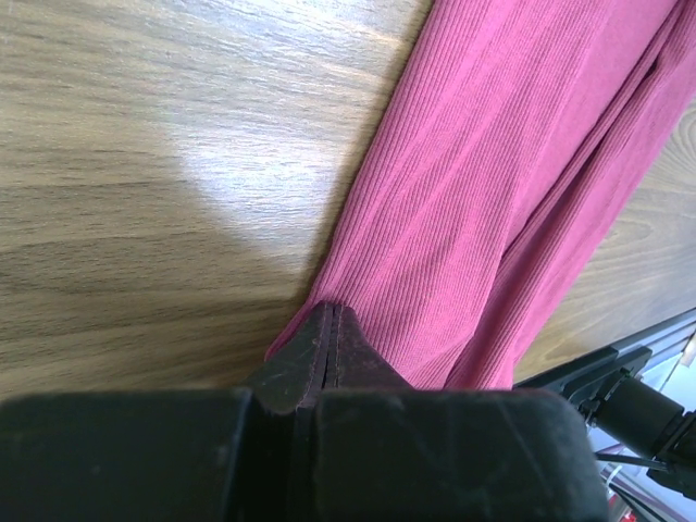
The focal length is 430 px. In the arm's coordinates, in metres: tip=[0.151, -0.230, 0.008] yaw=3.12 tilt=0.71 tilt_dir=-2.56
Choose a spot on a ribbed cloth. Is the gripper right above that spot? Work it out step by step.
Ribbed cloth: pixel (533, 111)
Where the gripper would land: (328, 308)
Error right in the image: about 0.083 m
Error up in the image: about 0.061 m
Image right, in the arm's axes = (cos(yaw), sin(yaw)) = (cos(3.12), sin(3.12)) = (-1.000, 0.022)
Image up, in the arm's axes = (-sin(yaw), cos(yaw)) = (-0.022, -1.000)
Move = error right * image right + error up * image up = 0.083 * (-1.000, 0.022) + 0.061 * (-0.022, -1.000) = (-0.084, -0.059) m
New position = tip + move = (0.151, -0.230) + (-0.084, -0.059) = (0.067, -0.289) m
Distance to move = sqrt((-0.084)^2 + (-0.059)^2) = 0.103 m
Lined up (within 0.02 m)? 0.103 >= 0.02, so no
